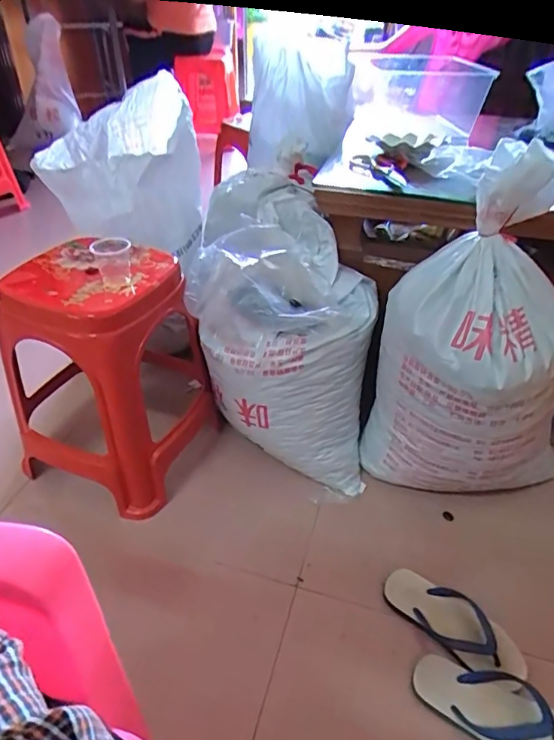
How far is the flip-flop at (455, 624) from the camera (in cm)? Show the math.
Edges: (393, 571), (523, 680)
Real size ≈ 28.0 cm
Size in the image = √((523 − 393)² + (680 − 571)²) = 170 px
Focal length ≈ 520 px
Distance from the camera = focal length × real size ÷ size in the image = 520 × 28.0 ÷ 170 = 85.6 cm
